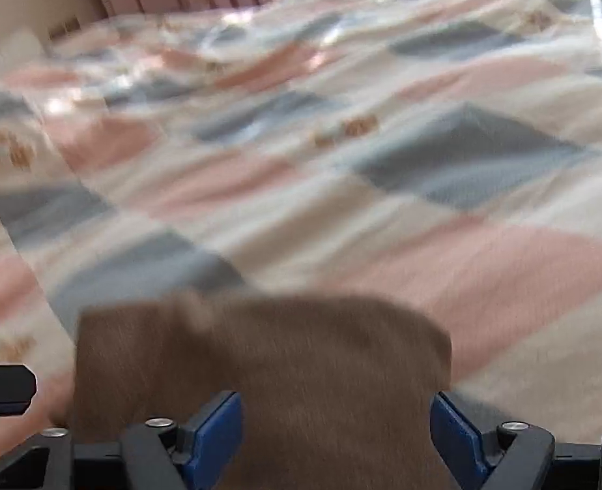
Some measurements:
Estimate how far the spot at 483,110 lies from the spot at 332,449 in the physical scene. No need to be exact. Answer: 13 inches
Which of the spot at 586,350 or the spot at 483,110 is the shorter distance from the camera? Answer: The spot at 586,350
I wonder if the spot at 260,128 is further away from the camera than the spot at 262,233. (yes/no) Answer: Yes
